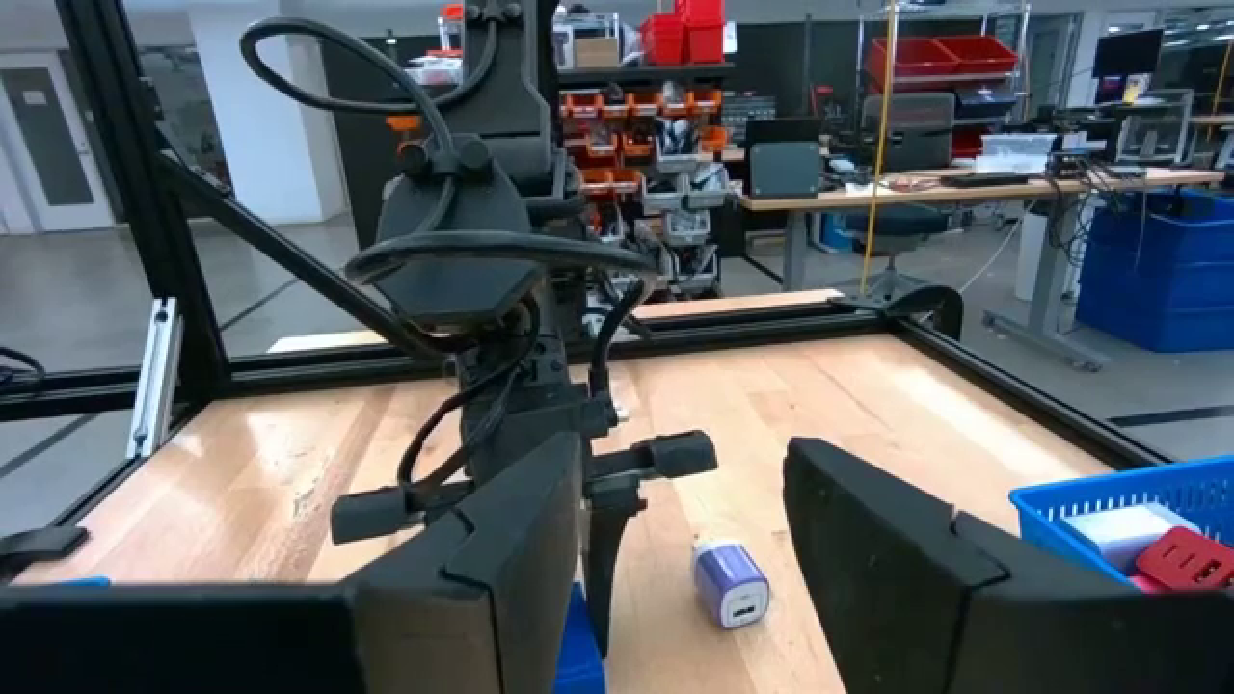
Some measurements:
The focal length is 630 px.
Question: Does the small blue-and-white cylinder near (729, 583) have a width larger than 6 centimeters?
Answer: No.

